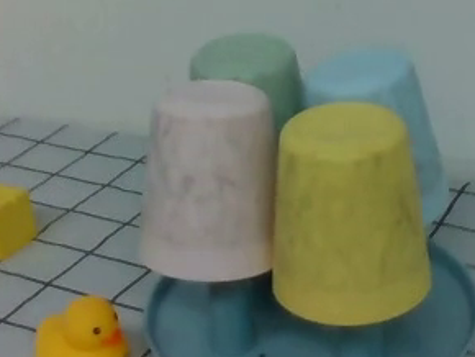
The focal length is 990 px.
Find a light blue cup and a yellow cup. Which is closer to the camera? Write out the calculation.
Light blue cup: at (377, 76), depth ≈ 45.1 cm
Yellow cup: at (351, 261), depth ≈ 39.0 cm
Compare the depths: 39.0 < 45.1
Closer: yellow cup
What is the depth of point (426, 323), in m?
0.47
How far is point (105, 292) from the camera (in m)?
0.52
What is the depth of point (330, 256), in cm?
39.2
